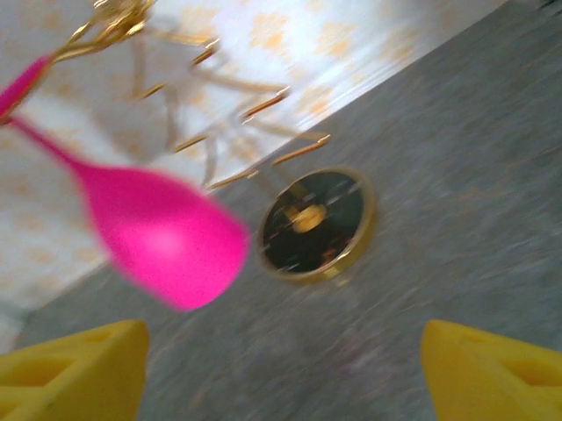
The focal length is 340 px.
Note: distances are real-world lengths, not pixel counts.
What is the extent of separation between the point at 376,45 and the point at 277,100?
6.45 inches

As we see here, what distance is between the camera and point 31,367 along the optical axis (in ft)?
0.232

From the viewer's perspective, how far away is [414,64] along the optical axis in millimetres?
506

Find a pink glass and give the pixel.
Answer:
[162,238]

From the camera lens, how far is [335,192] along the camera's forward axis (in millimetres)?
416

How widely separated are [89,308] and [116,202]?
0.553 m

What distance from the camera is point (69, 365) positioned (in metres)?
0.068

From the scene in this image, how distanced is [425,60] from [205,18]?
0.316 m

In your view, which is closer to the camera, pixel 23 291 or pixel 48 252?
pixel 48 252

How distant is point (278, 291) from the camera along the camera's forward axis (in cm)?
40.5

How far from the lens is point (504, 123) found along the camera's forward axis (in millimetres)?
360

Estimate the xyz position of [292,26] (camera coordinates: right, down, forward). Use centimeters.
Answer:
(1.1, -24.8, 46.6)

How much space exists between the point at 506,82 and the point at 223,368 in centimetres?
45.9

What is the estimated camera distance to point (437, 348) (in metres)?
0.085

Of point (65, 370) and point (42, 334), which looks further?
point (42, 334)

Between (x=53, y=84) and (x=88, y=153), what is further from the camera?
(x=88, y=153)

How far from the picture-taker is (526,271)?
270 millimetres

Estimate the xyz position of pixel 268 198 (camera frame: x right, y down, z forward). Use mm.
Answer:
(-25, -14, 522)
